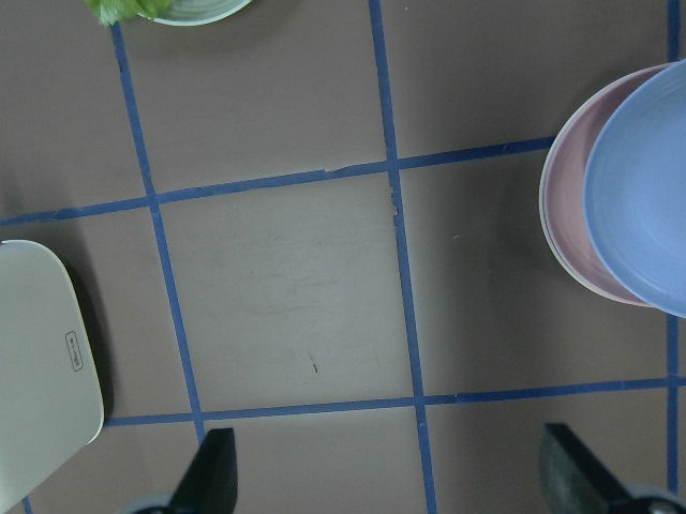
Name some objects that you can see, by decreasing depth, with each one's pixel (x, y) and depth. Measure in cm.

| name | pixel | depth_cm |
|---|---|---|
| pink bowl | [561, 202] | 43.5 |
| blue plate | [635, 189] | 43.4 |

